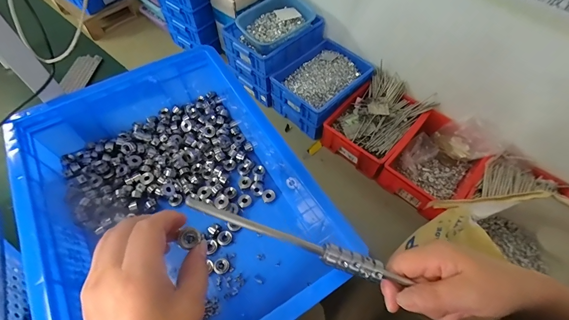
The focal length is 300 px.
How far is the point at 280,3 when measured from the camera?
1541mm

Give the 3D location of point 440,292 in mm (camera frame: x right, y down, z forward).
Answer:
(130, 111, 251)

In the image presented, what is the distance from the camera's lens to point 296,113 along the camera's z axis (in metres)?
1.455

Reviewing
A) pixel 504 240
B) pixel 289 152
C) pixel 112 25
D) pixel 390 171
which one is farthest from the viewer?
pixel 112 25

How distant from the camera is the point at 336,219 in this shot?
1.089 feet

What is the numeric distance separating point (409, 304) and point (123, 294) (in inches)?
8.79

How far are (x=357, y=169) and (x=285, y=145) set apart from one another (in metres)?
1.066

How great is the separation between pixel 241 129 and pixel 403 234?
3.396 ft

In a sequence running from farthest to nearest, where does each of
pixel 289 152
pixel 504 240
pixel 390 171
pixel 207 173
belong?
1. pixel 390 171
2. pixel 504 240
3. pixel 207 173
4. pixel 289 152

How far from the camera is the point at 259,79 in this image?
1.487 m

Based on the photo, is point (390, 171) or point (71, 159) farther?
point (390, 171)

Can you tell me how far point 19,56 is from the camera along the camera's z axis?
37.4 cm

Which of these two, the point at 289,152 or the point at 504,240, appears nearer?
the point at 289,152

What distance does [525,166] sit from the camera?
1171 mm

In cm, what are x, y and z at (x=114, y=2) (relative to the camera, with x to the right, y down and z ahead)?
(-106.4, -98.7, 188.9)

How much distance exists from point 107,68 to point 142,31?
4.855 ft

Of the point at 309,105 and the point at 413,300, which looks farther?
the point at 309,105

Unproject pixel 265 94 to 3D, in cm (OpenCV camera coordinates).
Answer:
(-9.7, -33.7, 154.6)

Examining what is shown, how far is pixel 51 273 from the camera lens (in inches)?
12.28

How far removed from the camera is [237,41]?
143.9 cm

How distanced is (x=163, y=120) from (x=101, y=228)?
0.636 feet

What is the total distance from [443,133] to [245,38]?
1.047 meters

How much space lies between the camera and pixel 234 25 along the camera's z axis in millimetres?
1443
